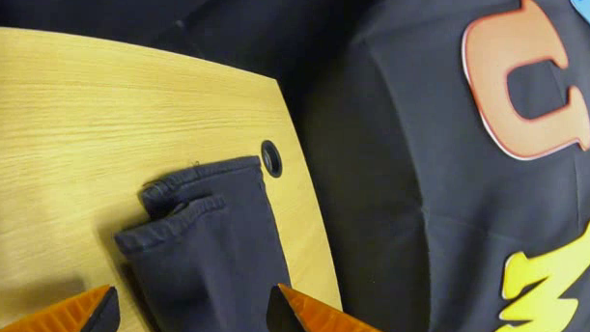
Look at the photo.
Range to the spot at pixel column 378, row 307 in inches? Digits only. 21.5
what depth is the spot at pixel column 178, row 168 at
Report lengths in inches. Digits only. 9.6
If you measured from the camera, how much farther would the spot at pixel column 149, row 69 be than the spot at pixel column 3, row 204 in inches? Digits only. 5.3
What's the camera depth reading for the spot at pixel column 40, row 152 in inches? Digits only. 5.3
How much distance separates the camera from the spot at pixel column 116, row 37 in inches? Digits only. 21.2
